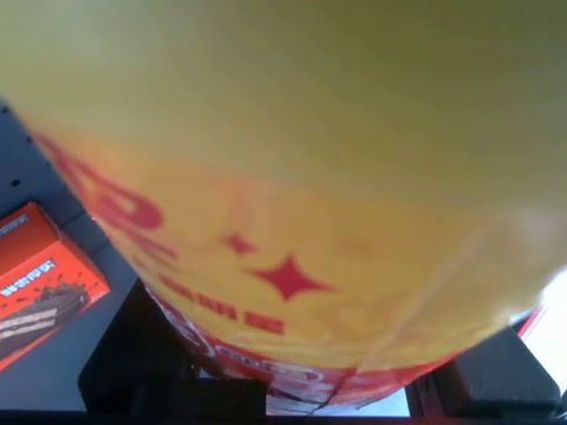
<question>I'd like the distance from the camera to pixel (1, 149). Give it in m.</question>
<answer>About 0.210 m.</answer>
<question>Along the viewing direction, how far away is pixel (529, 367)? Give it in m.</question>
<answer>About 0.073 m.</answer>
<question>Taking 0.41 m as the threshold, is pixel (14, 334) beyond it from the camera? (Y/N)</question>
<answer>N.</answer>
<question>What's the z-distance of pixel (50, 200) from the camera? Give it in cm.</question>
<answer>About 25.8 cm.</answer>
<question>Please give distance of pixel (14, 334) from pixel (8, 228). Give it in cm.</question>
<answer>About 8.3 cm.</answer>
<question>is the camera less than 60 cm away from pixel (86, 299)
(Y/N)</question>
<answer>Y.</answer>
